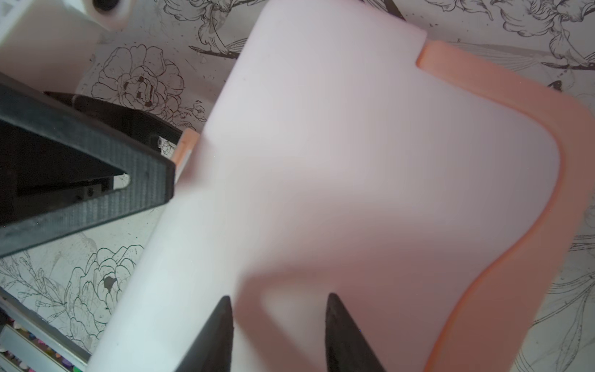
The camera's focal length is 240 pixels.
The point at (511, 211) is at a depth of 10.1 centimeters.
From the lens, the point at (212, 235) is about 10.3 centimeters away.
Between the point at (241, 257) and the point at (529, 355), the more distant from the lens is the point at (529, 355).
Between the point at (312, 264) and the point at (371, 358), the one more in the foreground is the point at (371, 358).
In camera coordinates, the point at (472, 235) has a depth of 10.1 centimeters.
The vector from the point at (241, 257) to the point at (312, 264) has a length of 2.9 centimeters.
